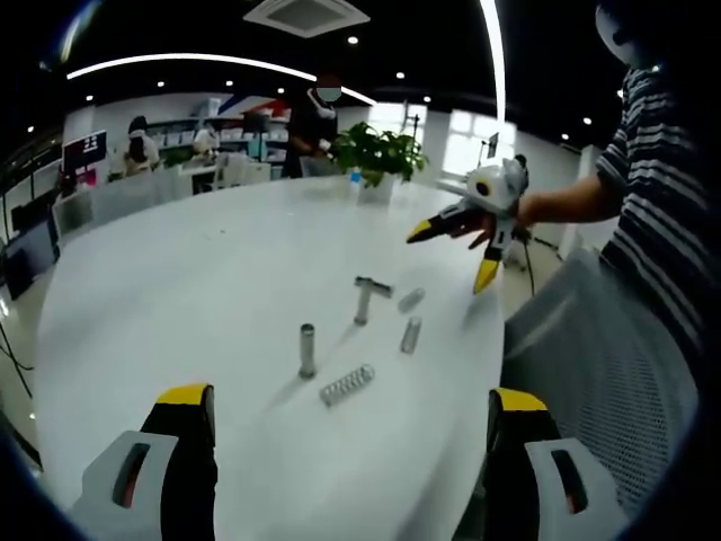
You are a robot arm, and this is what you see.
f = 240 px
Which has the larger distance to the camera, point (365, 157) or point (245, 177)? point (245, 177)
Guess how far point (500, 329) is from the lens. 0.294m
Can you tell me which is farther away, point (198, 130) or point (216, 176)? point (198, 130)
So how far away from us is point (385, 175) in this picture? 0.869m
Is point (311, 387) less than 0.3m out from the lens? yes
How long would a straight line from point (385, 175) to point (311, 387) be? 0.853m
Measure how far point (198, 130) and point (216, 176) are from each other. 2.250m
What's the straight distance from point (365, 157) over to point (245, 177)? 2.141m
